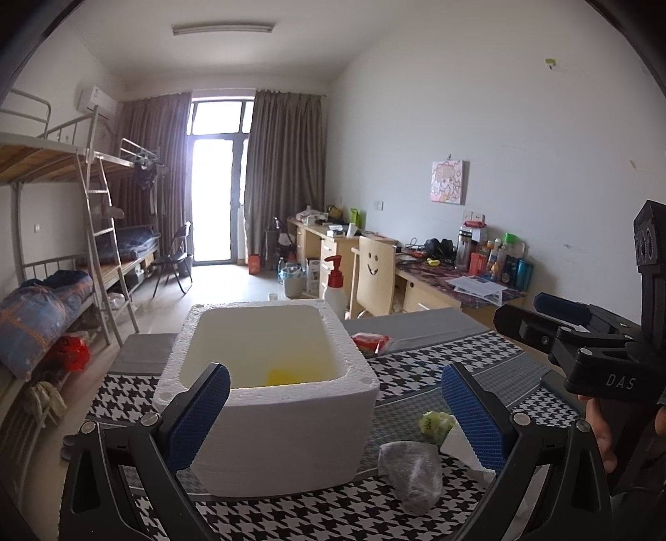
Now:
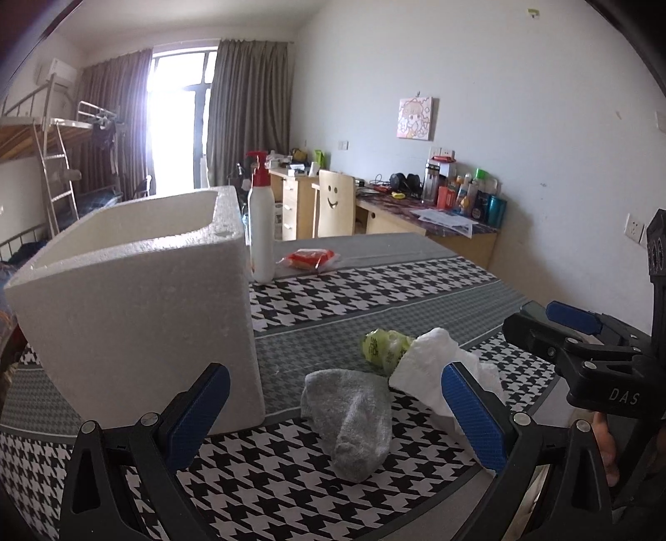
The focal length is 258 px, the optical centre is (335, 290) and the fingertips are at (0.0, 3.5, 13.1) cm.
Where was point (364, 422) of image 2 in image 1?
[424, 477]
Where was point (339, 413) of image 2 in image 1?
[407, 471]
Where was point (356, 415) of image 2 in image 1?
[420, 473]
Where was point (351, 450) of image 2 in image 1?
[419, 494]
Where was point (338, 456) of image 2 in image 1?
[411, 498]
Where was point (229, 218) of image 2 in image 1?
[359, 356]
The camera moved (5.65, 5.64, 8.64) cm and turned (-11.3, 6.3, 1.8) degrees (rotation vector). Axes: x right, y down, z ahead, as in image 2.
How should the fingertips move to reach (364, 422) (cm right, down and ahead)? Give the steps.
Same point in image 1: (424, 477)
Lens distortion: too large to triangulate
Depth ≈ 17.4 cm
Right of the camera ≈ 2.2 cm
Down from the camera ≈ 9.9 cm
Offset = (right, down, depth) - fingertips = (2.2, 9.9, 17.4) - (0.0, 3.5, 13.1) = (2.2, 6.4, 4.3) cm
Between the fingers? no
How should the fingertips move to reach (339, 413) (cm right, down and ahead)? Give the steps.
Same point in image 1: (407, 471)
Lens distortion: too large to triangulate
Depth ≈ 19.0 cm
Right of the camera ≈ 0.4 cm
Down from the camera ≈ 9.9 cm
Offset = (right, down, depth) - fingertips = (0.4, 9.9, 19.0) - (0.0, 3.5, 13.1) = (0.4, 6.4, 5.9) cm
Between the fingers? no
